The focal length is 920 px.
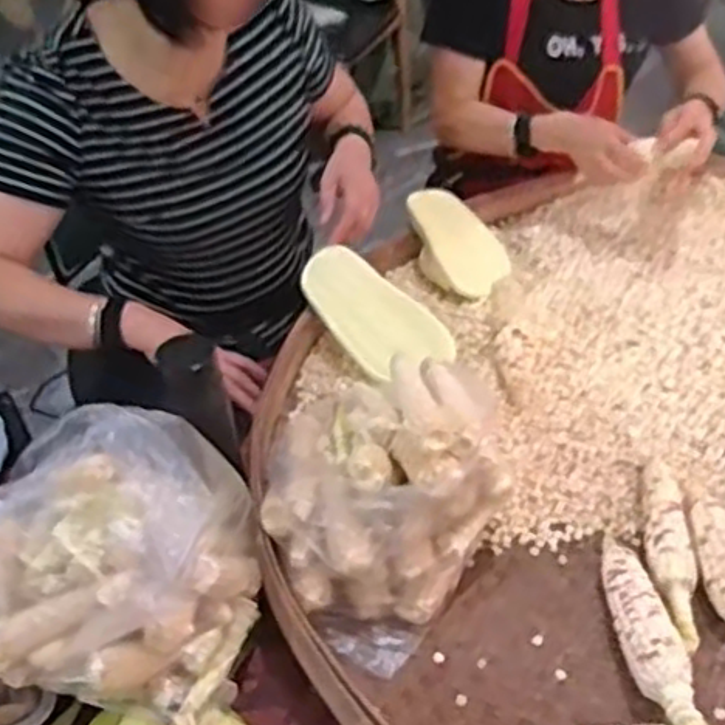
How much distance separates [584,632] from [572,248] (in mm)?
653

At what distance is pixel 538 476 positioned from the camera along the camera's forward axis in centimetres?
101.8

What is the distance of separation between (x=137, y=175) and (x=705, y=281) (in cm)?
77.6

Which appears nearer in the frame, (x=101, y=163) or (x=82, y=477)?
(x=82, y=477)

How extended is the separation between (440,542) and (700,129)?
2.302 ft

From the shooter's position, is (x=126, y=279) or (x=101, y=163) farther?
(x=126, y=279)

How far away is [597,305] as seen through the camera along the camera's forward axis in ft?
4.071

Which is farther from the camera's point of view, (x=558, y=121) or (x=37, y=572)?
(x=558, y=121)

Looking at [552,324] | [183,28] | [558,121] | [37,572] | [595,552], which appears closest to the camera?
[37,572]

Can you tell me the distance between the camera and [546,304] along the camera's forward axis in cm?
124.4

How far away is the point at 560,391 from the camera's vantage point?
1.119m

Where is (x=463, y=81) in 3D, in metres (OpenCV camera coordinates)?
(0.150, -0.410, 1.422)

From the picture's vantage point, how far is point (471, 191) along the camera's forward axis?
154.8 centimetres

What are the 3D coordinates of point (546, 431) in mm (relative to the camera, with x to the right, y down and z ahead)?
(214, 82, 1073)

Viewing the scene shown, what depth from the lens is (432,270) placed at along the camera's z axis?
4.307 feet

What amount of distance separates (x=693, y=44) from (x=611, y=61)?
142 mm

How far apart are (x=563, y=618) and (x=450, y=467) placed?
21.7 cm

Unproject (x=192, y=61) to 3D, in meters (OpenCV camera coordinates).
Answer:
(-0.199, -0.348, 1.128)

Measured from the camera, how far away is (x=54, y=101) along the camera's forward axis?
3.680 ft

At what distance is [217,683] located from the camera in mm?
817

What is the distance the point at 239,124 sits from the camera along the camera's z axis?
1237mm

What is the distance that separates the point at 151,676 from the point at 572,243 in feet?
2.919

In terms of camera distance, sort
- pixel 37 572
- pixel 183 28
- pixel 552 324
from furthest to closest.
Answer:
pixel 552 324 > pixel 183 28 > pixel 37 572
